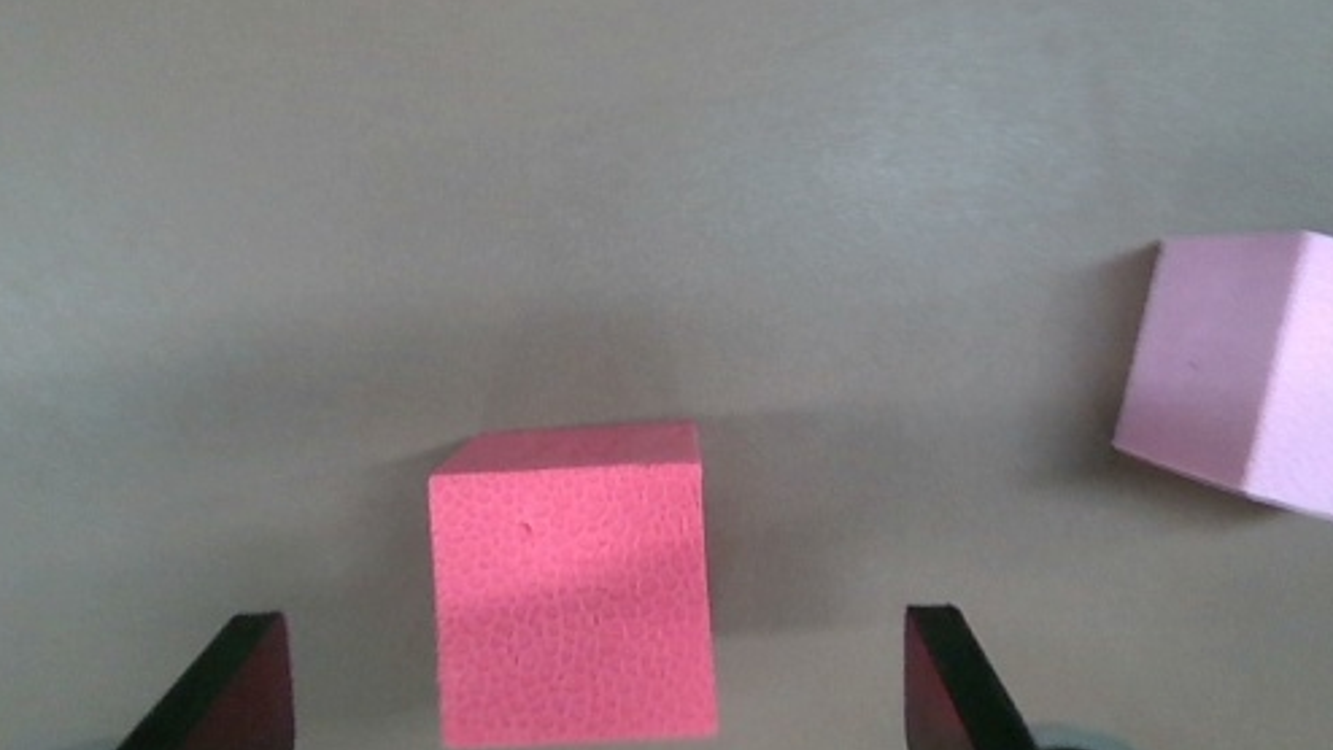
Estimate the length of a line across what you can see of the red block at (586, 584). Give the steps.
True span ≈ 5.8 cm
Endpoints: (437, 594), (706, 577)
Span in pixels = sqrt((706 - 437)^2 + (594 - 577)^2) = 270 px
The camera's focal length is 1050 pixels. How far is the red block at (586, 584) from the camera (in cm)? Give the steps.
Distance = focal length * true span / span in pixels = 1050 * 5.8 / 270 = 22.6 cm
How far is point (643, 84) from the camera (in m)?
0.286
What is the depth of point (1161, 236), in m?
0.289
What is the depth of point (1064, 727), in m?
0.286
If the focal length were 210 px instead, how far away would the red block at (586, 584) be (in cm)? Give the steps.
Distance = focal length * true span / span in pixels = 210 * 5.8 / 270 = 4.5 cm
